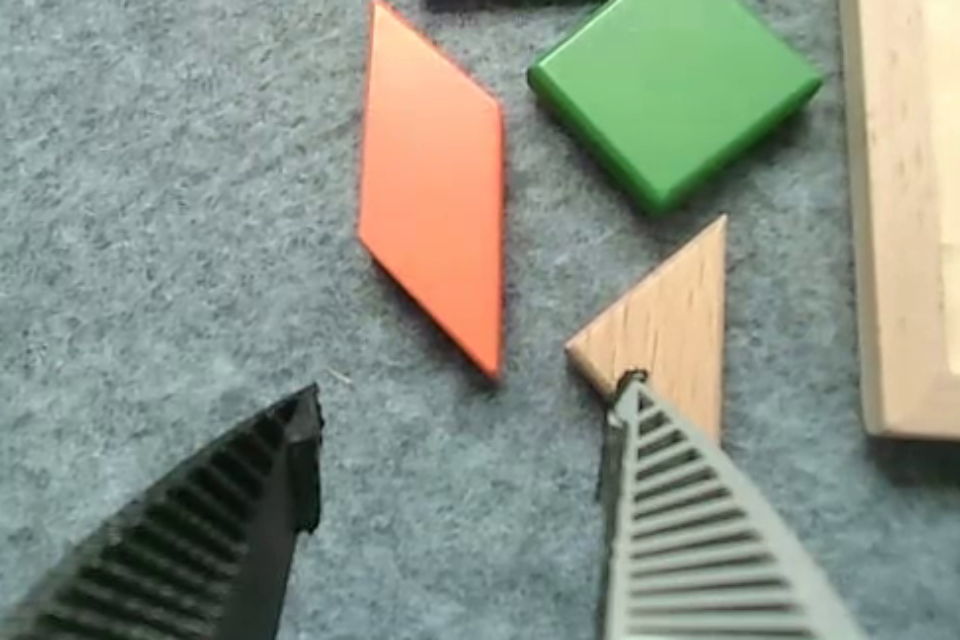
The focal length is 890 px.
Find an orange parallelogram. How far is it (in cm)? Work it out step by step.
Position in the image: (429, 212)
Edges: (362, 187), (502, 189)
Span in pixels = √((502 − 362)² + (189 − 187)²) = 140 px
Real span ≈ 2.5 cm
Depth = focal length × real span ÷ span in pixels = 890 × 2.5 ÷ 140 = 15.9 cm
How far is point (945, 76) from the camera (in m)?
0.152
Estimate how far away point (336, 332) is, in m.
0.166
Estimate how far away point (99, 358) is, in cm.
17.5
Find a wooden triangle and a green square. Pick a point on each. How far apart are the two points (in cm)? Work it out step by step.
Wooden triangle: pixel (662, 330), depth ≈ 14.6 cm
Green square: pixel (676, 76), depth ≈ 15.4 cm
Gap across the image ≈ 4.4 cm
Depth gap = 15.4 − 14.6 = 0.8 cm
Total distance = √(gap across the image² + depth gap²) = √(4.4² + 0.8²) = 4.5 cm
